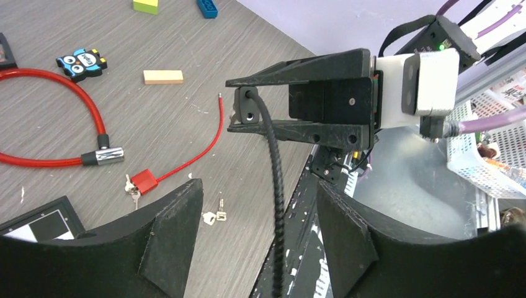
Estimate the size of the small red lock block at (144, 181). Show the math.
Real size ≈ 3.5 cm
Endpoints: (138, 173), (150, 190)
Apparent size = √((150 - 138)² + (190 - 173)²) = 21 px
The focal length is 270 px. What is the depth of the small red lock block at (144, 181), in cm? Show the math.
Distance from the camera = focal length · real size / apparent size = 270 · 3.5 / 21 = 45.0 cm
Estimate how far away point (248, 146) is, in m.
0.562
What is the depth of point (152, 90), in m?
0.536
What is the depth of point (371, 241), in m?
0.076
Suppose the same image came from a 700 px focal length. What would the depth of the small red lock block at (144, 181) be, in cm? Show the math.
Distance from the camera = focal length · real size / apparent size = 700 · 3.5 / 21 = 116.7 cm
